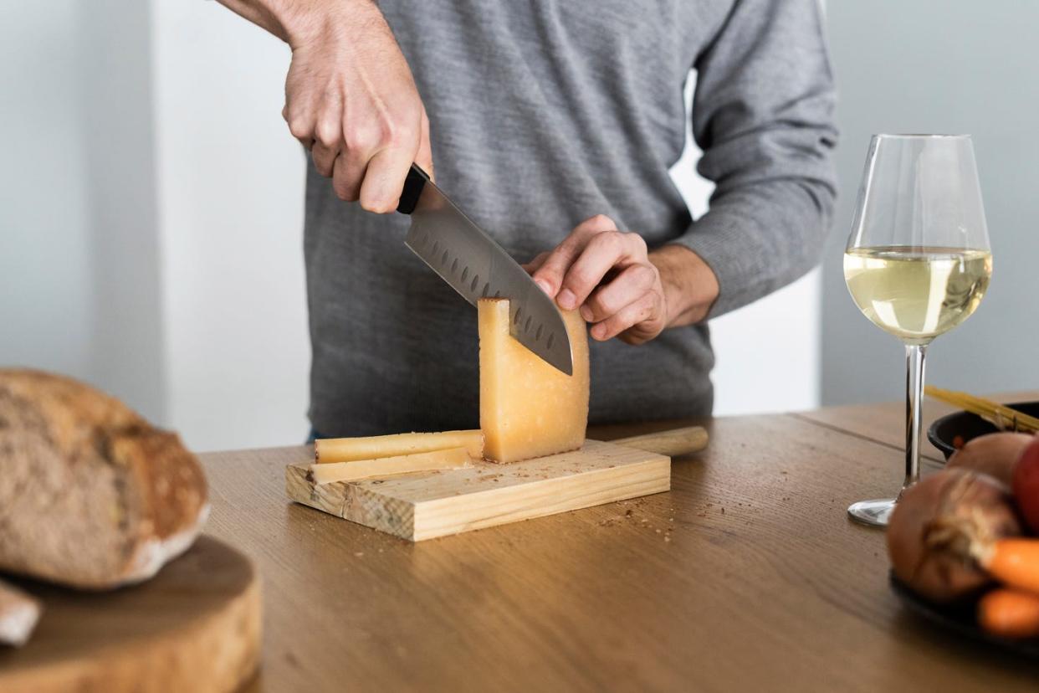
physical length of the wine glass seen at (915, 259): 22.8 cm
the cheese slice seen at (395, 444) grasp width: 1.3 cm
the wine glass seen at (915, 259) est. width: 8.4 cm
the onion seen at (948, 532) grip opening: 6.6 cm
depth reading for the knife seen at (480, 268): 113.0 cm
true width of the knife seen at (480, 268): 4.2 cm
